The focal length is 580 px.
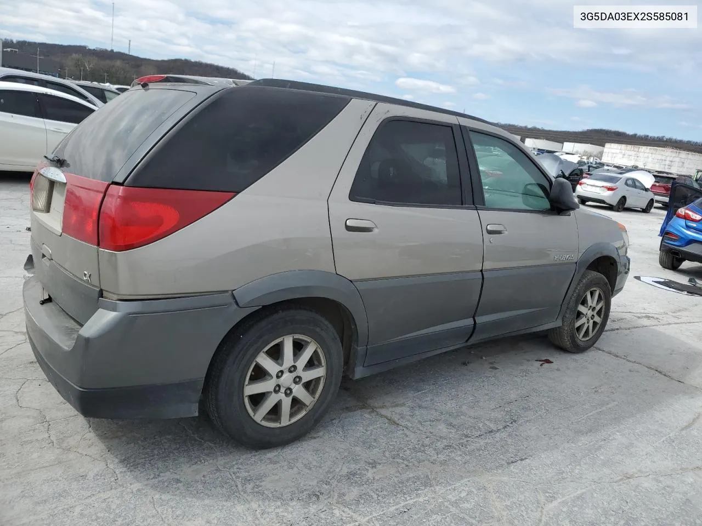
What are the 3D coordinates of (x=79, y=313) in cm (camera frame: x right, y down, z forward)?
(-123, 23, 262)

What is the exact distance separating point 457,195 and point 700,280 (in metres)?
7.59

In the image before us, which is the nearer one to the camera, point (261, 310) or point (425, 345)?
point (261, 310)

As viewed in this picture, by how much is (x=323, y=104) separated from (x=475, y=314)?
1.75m

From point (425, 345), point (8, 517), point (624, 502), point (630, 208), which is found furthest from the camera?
point (630, 208)

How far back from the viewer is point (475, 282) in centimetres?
372

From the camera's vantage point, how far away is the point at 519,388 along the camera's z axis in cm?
414

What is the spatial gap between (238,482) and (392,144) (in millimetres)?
1960

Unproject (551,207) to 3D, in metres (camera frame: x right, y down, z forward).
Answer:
(1.50, -0.42, 4.32)

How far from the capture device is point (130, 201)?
7.76 ft

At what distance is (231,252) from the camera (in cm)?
256

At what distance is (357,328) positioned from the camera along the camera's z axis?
3.14 m

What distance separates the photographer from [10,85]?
9.93 m

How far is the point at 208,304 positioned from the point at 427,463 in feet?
4.66

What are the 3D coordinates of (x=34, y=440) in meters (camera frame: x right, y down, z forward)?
(-1.56, 0.87, 2.83)

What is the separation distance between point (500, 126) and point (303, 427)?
2.57m

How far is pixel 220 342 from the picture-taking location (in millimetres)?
2654

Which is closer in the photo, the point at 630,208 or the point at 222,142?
the point at 222,142

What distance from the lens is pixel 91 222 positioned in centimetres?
246

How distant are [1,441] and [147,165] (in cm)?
156

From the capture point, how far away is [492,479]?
2.92 meters

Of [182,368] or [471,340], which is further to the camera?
[471,340]

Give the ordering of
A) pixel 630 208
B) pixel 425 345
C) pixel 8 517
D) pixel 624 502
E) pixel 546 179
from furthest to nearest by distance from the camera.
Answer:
pixel 630 208 > pixel 546 179 > pixel 425 345 > pixel 624 502 > pixel 8 517
